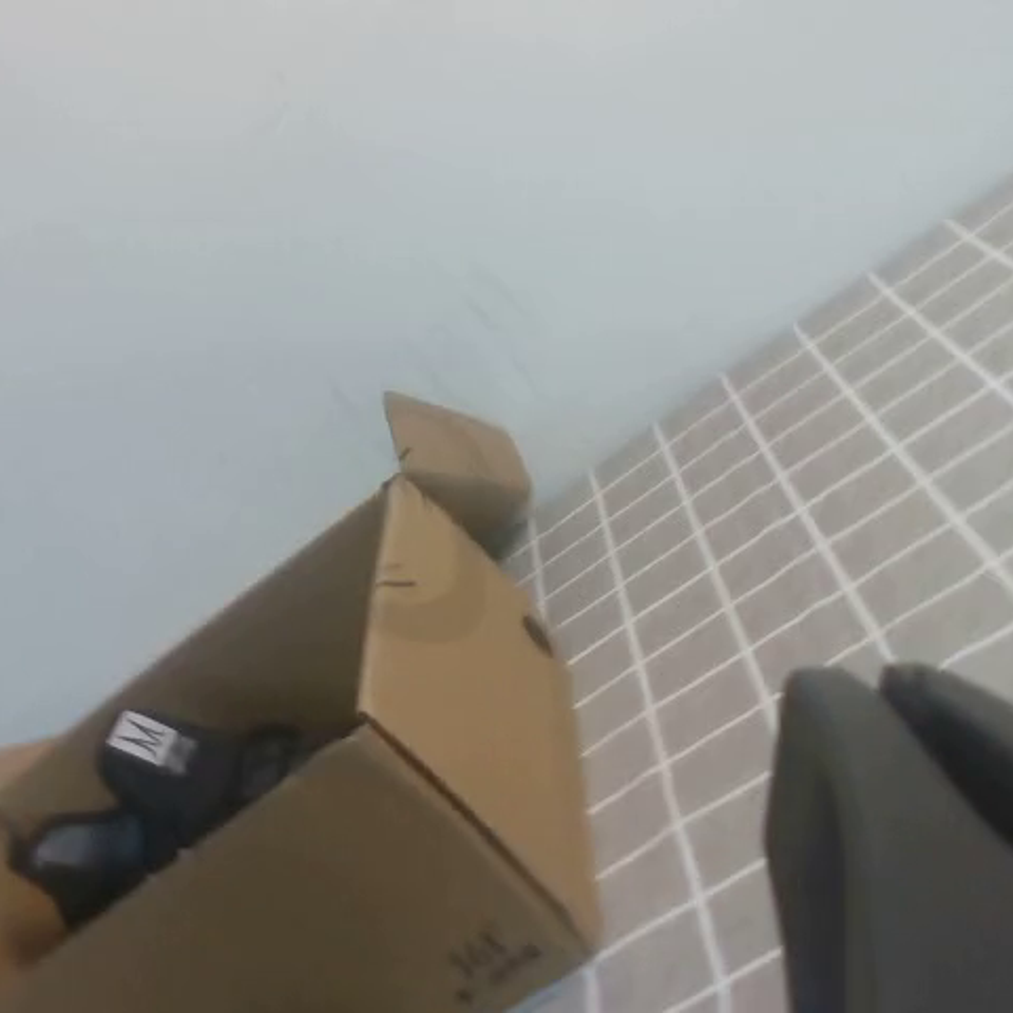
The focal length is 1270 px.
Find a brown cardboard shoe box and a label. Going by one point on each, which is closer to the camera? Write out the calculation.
Brown cardboard shoe box: pixel (414, 874), depth ≈ 43.2 cm
Label: pixel (142, 737), depth ≈ 61.0 cm
Depths: 43.2 < 61.0
Answer: brown cardboard shoe box
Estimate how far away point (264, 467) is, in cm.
79.5
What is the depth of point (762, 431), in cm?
66.5
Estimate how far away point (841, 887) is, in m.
0.101
